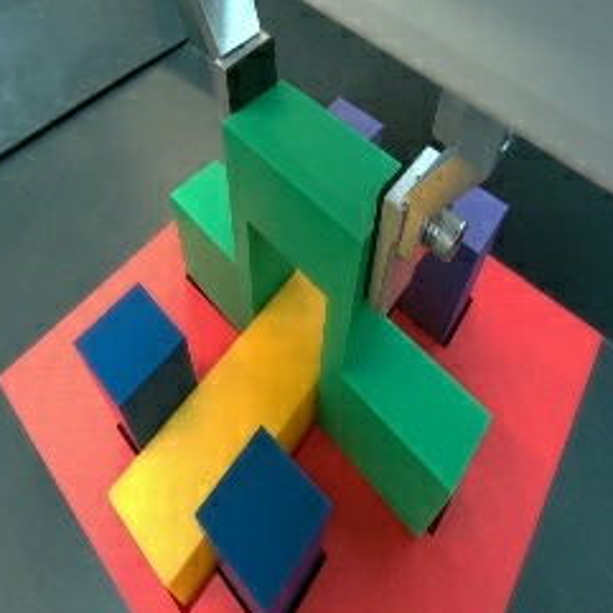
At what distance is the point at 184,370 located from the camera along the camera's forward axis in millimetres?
156

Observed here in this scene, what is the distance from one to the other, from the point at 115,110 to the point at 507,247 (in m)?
0.373

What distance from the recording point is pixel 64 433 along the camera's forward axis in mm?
185

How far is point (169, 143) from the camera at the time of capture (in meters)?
0.367

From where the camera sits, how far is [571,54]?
0.194 feet

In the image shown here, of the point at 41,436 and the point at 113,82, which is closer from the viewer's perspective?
the point at 41,436

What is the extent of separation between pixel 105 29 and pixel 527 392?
45.0cm

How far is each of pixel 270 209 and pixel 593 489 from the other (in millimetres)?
232

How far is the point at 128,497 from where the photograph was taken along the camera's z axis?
146mm

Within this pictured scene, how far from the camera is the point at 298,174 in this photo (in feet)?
0.428

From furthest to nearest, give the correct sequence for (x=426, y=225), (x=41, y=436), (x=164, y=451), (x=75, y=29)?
(x=75, y=29)
(x=41, y=436)
(x=164, y=451)
(x=426, y=225)

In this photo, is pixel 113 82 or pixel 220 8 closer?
pixel 220 8

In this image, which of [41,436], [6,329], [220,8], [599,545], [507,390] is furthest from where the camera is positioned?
[6,329]

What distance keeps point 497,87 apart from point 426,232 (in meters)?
0.047

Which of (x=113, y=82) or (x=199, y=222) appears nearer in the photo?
(x=199, y=222)

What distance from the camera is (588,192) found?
0.261 meters

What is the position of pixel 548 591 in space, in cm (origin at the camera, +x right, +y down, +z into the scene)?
(12.8, 11.3, 21.3)

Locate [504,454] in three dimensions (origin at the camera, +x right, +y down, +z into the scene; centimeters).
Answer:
(9.3, 5.2, 18.9)

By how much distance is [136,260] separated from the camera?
23.4cm

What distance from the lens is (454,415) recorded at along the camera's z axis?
0.516 ft

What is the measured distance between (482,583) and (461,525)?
0.018m

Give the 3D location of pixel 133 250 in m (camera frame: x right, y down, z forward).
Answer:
(-0.137, -0.033, 0.308)

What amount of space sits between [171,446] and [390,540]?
0.096 m
